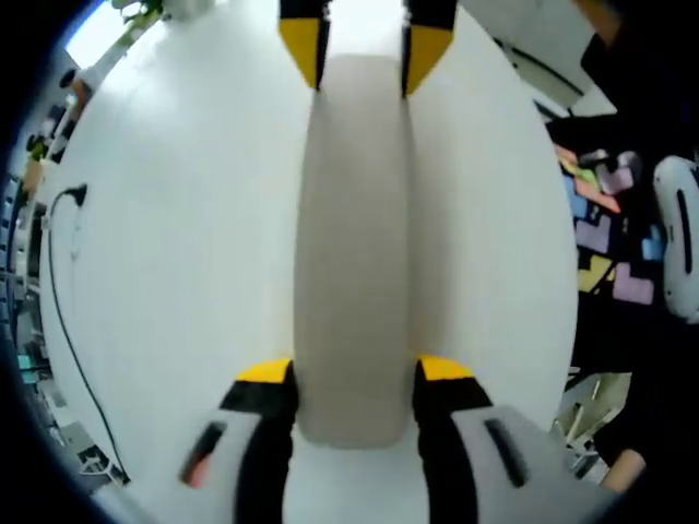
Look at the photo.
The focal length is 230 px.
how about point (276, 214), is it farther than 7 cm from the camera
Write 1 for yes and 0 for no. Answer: 1
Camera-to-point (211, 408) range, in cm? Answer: approx. 11.4 cm
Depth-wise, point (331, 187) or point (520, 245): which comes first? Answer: point (331, 187)
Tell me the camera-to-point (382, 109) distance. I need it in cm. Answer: approx. 9.7 cm
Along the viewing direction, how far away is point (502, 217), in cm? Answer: approx. 13.1 cm
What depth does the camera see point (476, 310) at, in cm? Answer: approx. 12.4 cm
